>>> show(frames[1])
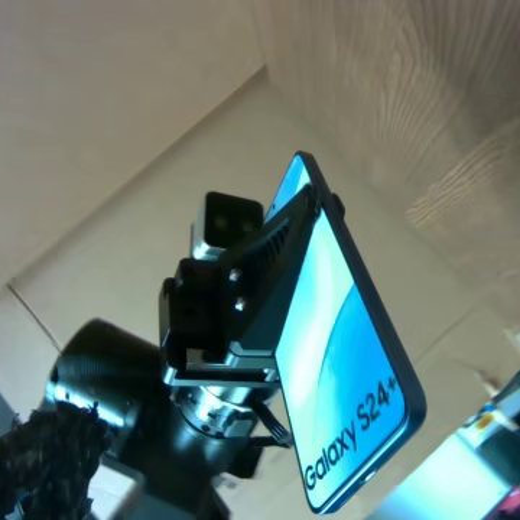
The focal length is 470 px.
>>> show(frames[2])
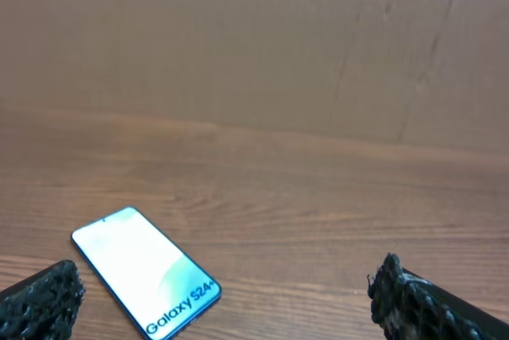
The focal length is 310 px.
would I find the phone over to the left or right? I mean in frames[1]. right
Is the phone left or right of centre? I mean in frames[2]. left
